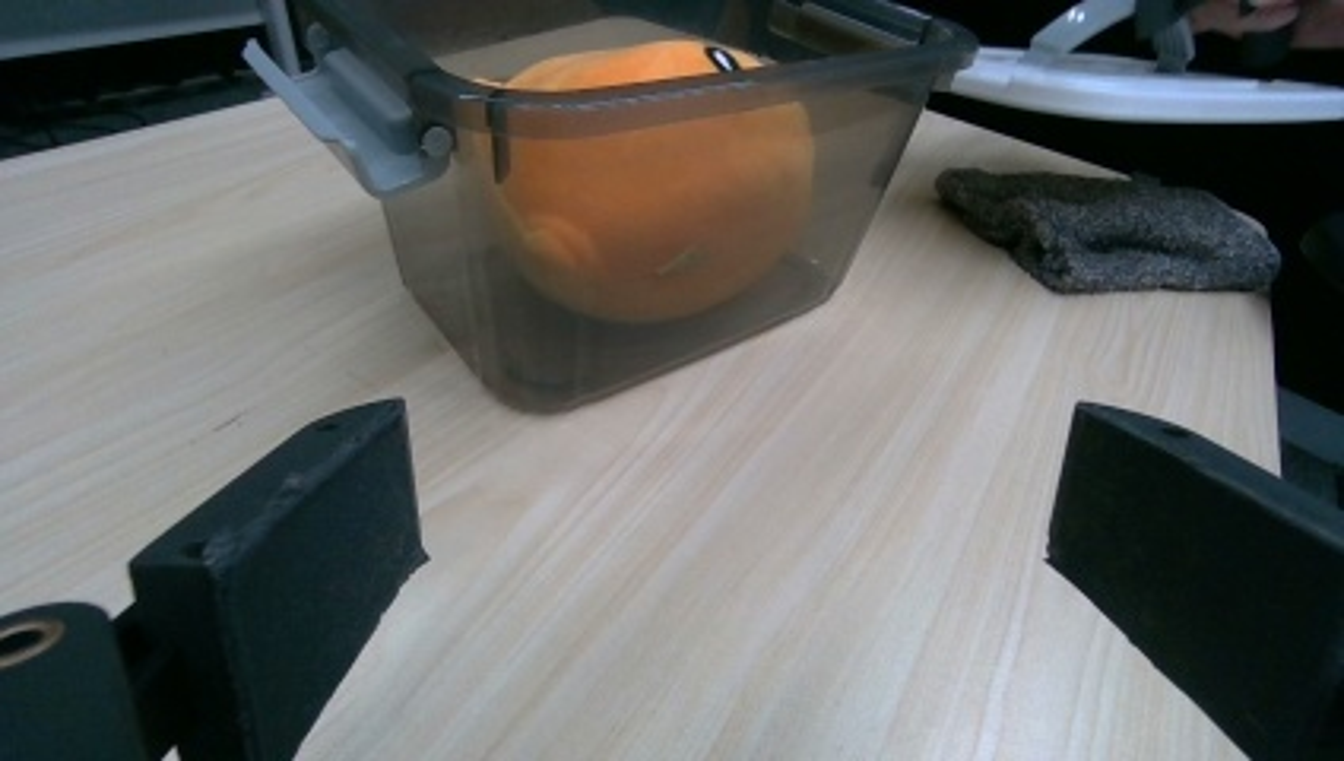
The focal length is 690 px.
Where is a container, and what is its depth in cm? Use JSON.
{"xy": [461, 239], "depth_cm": 22.3}
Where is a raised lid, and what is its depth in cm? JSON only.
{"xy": [1142, 87], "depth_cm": 31.3}
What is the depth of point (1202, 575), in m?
0.072
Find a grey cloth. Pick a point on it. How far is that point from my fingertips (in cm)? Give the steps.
Where the fingertips would meet: pixel (734, 420), depth ≈ 11.2 cm
Grey cloth: pixel (1111, 229), depth ≈ 39.9 cm
Ahead = object depth - fingertip depth = 39.9 - 11.2 = 28.7 cm
Right of the fingertips ≈ 24.8 cm
Down from the fingertips ≈ -9.4 cm
Total distance = √(ahead² + right² + down²) = √(28.7² + 24.8² + (-9.4)²) = 39.1 cm
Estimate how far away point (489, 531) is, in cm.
22.6
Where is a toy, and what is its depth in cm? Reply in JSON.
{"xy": [667, 175], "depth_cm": 22.2}
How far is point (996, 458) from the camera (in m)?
0.280
